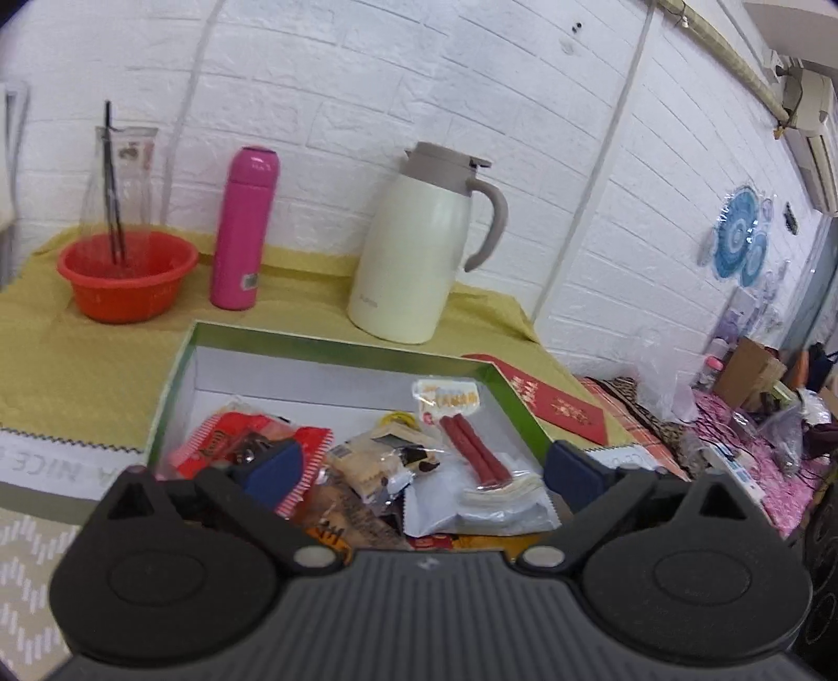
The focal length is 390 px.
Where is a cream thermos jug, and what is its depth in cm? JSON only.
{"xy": [419, 252], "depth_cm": 46.7}
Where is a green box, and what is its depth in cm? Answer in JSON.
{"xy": [335, 346], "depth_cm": 31.6}
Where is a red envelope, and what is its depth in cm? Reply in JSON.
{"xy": [555, 406], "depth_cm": 49.5}
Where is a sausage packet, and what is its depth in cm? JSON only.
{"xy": [472, 451], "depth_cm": 24.6}
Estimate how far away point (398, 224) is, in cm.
45.9
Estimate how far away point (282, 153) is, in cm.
44.2
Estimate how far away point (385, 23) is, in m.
0.386
